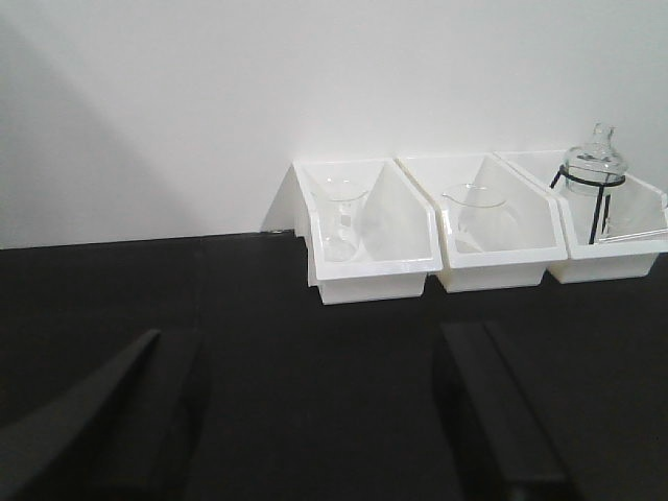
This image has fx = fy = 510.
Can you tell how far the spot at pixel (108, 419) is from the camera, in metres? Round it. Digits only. 0.08
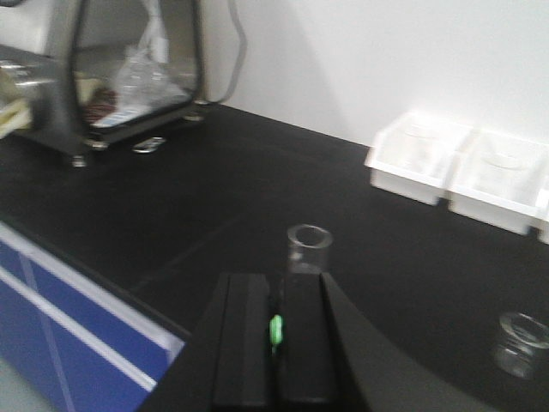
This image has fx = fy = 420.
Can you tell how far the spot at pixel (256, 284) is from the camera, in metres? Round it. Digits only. 0.11
